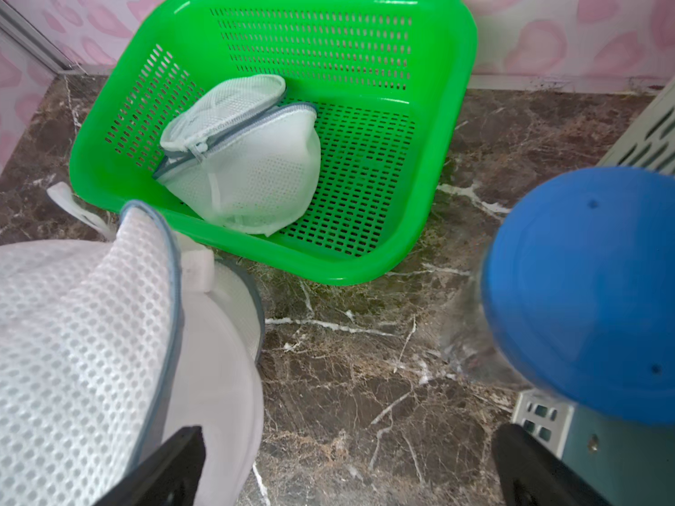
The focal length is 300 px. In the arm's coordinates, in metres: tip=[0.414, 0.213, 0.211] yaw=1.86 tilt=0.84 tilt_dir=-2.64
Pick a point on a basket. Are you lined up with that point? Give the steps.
Basket: pixel (379, 61)
Going straight down, the gripper lands at: (395, 411)
Error right in the picture: about 0.004 m
Error up in the picture: about 0.330 m
Picture right, in the arm's axes = (cos(yaw), sin(yaw)) = (cos(1.86), sin(1.86)) = (-0.285, 0.958)
Picture up, in the arm's axes = (-sin(yaw), cos(yaw)) = (-0.958, -0.285)
Move = error right * picture right + error up * picture up = 0.004 * (-0.285, 0.958) + 0.330 * (-0.958, -0.285) = (-0.317, -0.090) m
Goal = tip + move = (0.414, 0.213) + (-0.317, -0.090) = (0.097, 0.123) m
Distance to move = sqrt((-0.317)^2 + (-0.090)^2) = 0.330 m
Lined up (within 0.02 m)? 0.330 >= 0.02, so no
